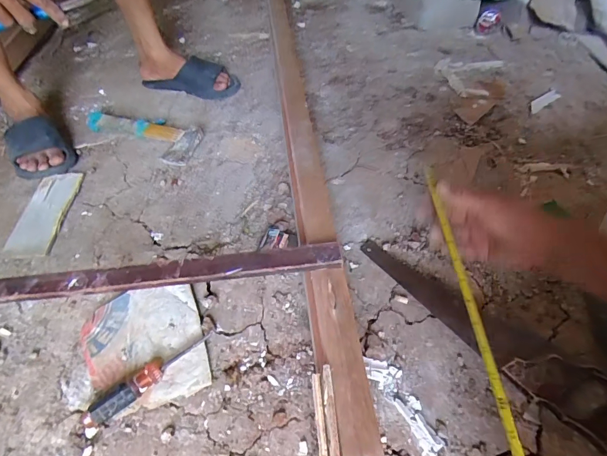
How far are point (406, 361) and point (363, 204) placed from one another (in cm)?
31.1

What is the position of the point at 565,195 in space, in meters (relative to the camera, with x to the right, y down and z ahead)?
(0.509, -0.062, 0.747)

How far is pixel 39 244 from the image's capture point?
2.317ft

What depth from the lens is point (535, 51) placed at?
1.138 m

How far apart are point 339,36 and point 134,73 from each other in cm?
63.6

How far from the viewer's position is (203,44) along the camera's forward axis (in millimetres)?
1224

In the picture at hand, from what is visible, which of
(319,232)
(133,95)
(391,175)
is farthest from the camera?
(133,95)

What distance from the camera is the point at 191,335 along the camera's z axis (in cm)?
59.3

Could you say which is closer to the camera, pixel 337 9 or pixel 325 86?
pixel 325 86

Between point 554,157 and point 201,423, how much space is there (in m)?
0.846

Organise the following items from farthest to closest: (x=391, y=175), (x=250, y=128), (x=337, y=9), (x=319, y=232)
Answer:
1. (x=337, y=9)
2. (x=250, y=128)
3. (x=391, y=175)
4. (x=319, y=232)

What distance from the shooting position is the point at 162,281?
51.8 centimetres

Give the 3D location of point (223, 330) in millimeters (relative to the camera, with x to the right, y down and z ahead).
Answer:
(-127, 163, 611)

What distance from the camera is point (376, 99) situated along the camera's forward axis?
1015mm

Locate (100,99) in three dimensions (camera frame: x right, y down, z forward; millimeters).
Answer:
(-549, -346, 1036)

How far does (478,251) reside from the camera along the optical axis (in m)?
0.473

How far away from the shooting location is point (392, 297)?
638 millimetres

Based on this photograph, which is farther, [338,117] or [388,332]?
[338,117]

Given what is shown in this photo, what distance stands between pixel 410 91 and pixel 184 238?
27.68 inches

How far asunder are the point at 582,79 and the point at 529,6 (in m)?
0.395

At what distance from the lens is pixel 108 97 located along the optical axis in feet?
3.413

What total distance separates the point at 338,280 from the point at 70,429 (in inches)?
16.23
